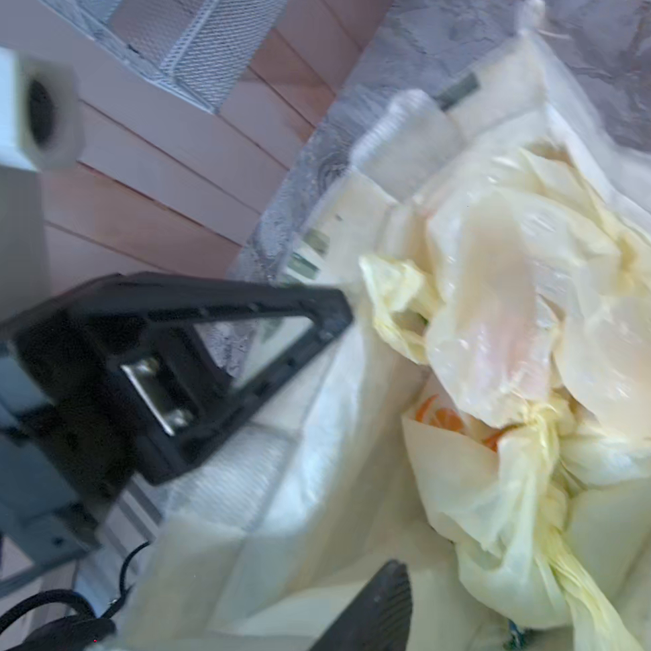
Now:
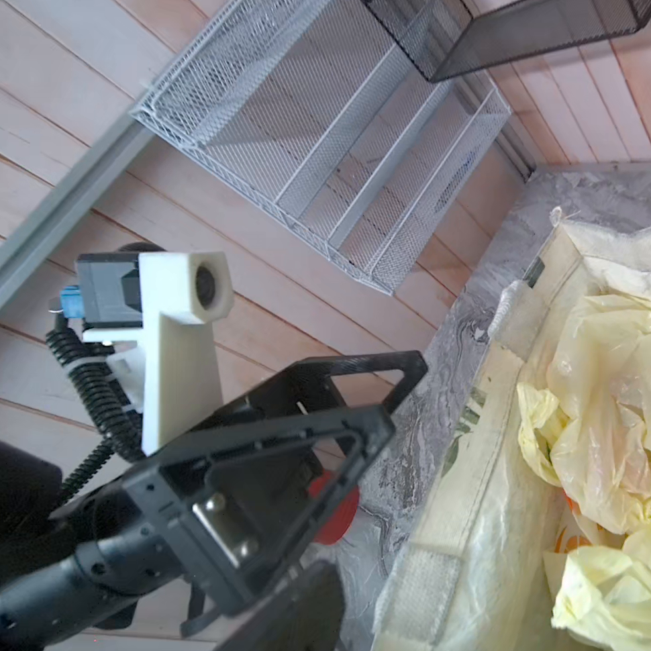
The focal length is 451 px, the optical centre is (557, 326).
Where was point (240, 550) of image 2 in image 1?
moved
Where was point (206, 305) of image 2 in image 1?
moved
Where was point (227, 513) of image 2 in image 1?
moved
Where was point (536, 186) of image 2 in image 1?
out of view
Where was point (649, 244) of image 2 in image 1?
moved
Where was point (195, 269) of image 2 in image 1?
moved
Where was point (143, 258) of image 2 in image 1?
moved
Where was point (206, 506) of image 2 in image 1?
moved
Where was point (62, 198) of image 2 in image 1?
out of view
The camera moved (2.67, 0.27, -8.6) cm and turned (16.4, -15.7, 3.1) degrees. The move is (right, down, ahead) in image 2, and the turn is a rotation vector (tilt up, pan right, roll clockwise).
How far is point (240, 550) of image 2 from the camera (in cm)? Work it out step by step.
In image 1: it moved, so can't triangulate
Depth ~ 17.0 cm
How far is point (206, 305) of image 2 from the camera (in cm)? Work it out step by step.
In image 1: it moved, so can't triangulate
Depth ~ 21.2 cm
